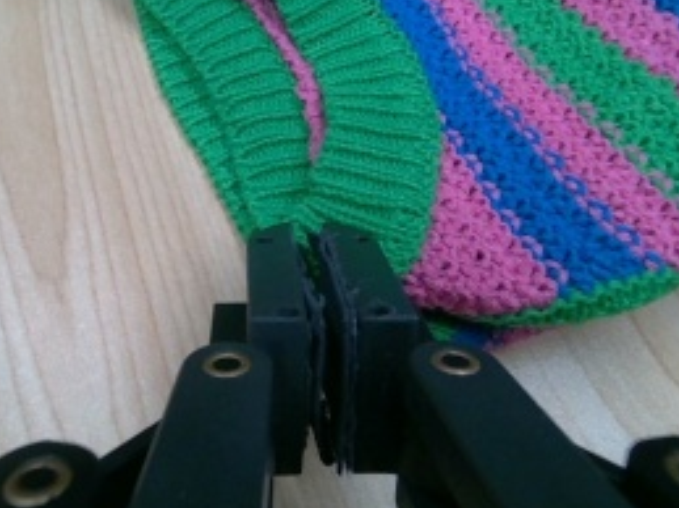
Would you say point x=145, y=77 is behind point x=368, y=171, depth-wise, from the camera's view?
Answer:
Yep.
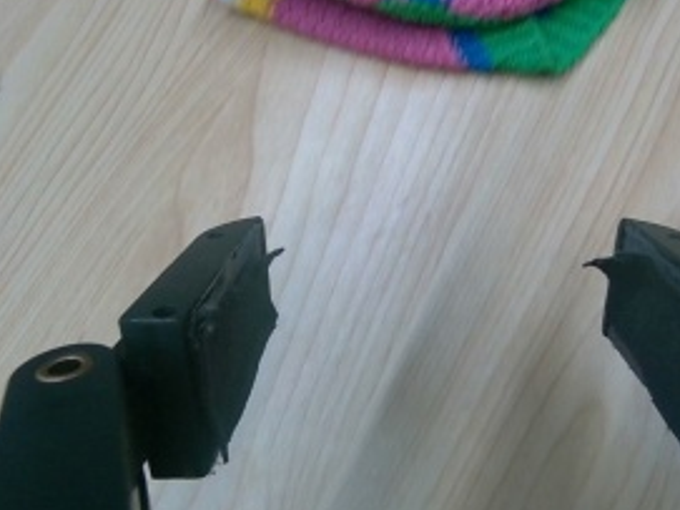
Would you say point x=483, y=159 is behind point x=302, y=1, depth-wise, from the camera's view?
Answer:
Nope.
